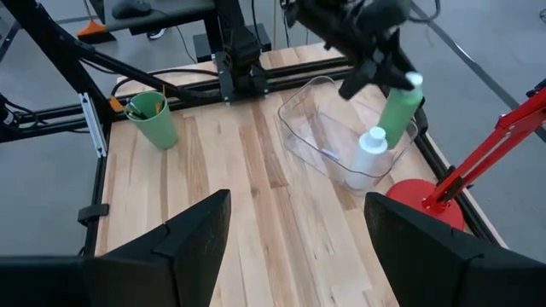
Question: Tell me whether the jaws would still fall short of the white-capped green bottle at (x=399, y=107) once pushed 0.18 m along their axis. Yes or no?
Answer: yes

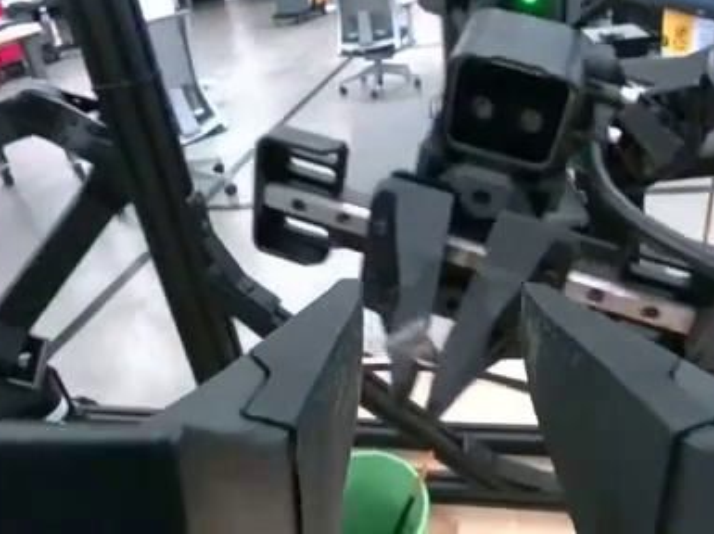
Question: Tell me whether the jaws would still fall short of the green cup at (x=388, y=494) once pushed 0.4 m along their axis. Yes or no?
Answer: no

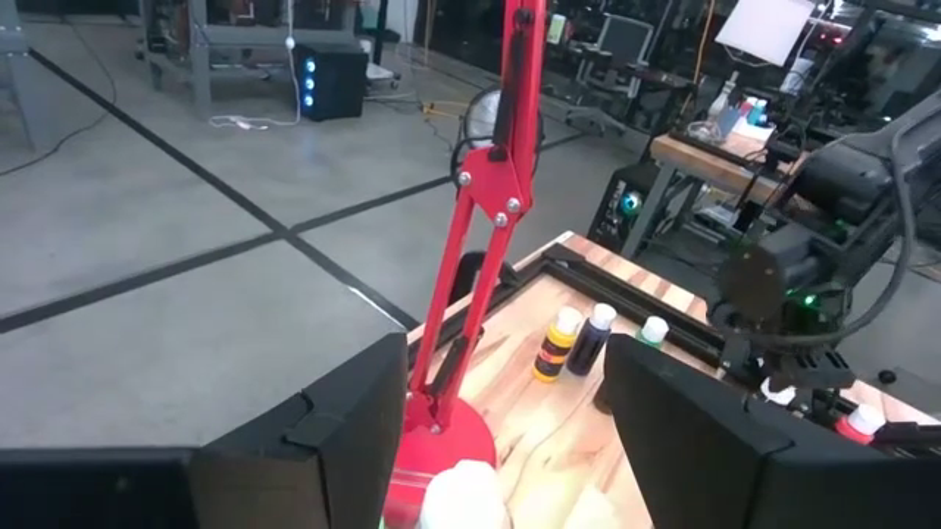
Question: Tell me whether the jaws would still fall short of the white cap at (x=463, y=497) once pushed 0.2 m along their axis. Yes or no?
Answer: no

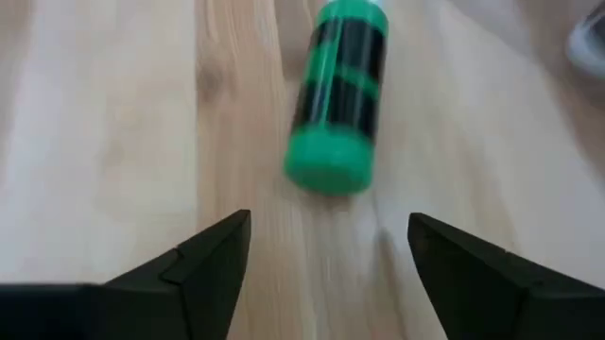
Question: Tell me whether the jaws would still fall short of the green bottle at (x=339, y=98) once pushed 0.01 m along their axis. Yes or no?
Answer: yes

